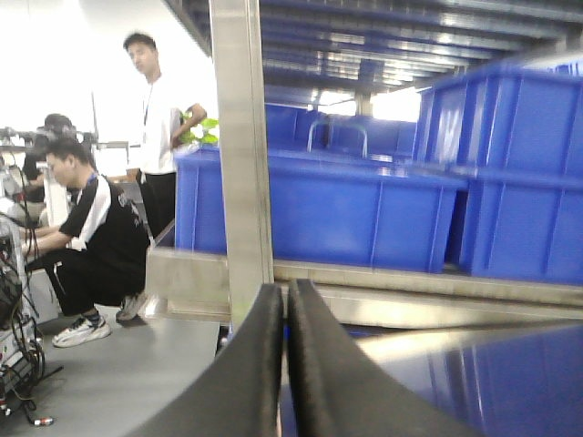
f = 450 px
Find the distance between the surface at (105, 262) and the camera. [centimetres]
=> Looks like 263.6cm.
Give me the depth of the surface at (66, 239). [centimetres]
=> 257.7cm, roughly.
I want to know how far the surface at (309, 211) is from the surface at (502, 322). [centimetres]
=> About 33.5cm apart.
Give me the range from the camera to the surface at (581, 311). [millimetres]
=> 707mm, roughly.
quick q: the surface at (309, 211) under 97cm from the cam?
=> Yes
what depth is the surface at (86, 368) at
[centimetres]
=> It's roughly 230.5cm from the lens.
